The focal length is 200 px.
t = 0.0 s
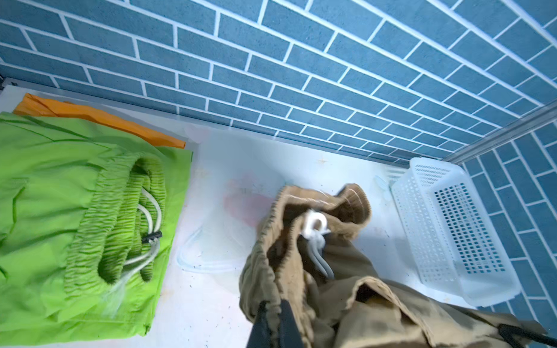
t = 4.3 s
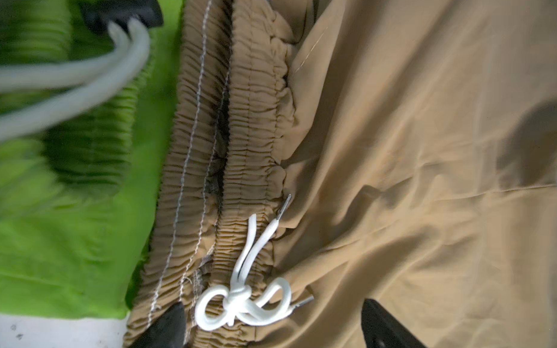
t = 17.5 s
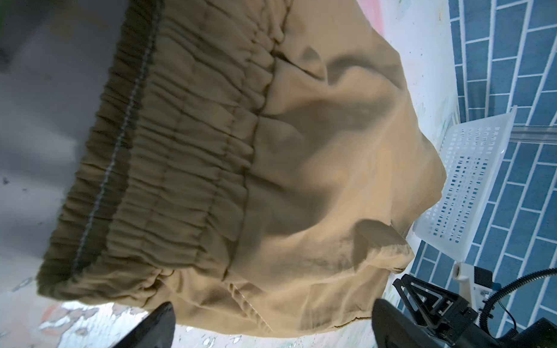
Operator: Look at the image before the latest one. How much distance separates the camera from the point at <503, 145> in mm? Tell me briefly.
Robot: Roughly 218 millimetres.
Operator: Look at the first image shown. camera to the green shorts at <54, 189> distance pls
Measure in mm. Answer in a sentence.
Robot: Its depth is about 246 millimetres.
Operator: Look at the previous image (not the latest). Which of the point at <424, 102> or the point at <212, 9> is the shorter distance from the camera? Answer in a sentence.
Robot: That would be the point at <212, 9>.
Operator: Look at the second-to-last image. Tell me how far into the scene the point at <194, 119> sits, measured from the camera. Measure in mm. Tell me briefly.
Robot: 111 millimetres.
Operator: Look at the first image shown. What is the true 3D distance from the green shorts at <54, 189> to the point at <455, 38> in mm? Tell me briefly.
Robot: Estimated: 652 millimetres.
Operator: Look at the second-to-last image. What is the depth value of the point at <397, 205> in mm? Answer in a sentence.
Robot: Its depth is about 167 millimetres.
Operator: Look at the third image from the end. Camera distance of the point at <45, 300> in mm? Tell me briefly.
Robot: 197 millimetres from the camera.
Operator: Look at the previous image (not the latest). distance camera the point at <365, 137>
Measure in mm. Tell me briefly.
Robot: About 159 millimetres.
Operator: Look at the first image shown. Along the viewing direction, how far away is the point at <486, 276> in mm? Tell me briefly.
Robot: Roughly 568 millimetres from the viewpoint.
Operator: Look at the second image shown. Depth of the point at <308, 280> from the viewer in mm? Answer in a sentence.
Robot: I'd estimate 154 millimetres.
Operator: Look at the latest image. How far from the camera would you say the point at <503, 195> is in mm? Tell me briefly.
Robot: Looks like 591 millimetres.
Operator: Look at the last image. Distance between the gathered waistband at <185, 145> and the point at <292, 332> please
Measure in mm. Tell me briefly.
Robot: 195 millimetres or so.
